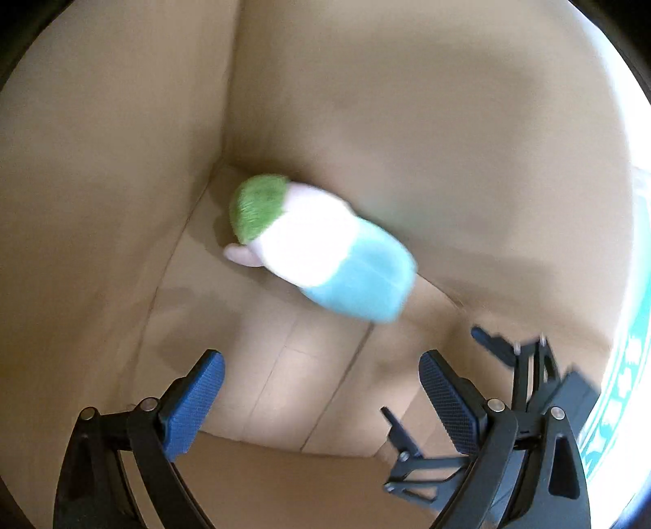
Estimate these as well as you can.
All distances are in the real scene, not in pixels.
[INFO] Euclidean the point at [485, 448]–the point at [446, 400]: 0.034 m
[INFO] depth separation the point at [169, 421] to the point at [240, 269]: 0.181 m
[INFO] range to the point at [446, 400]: 0.077 m
